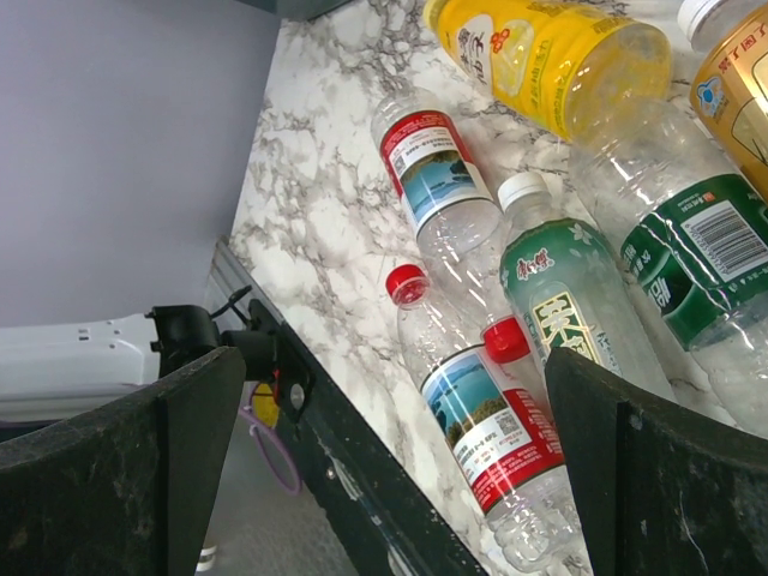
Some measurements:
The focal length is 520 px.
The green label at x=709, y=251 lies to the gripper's right.
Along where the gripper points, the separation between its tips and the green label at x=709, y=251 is 6.6 cm.
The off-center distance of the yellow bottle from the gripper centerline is 8.4 cm right.
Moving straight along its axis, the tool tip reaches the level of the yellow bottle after 17.9 cm.
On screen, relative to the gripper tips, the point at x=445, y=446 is lower.
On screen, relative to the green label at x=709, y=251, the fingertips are lower.
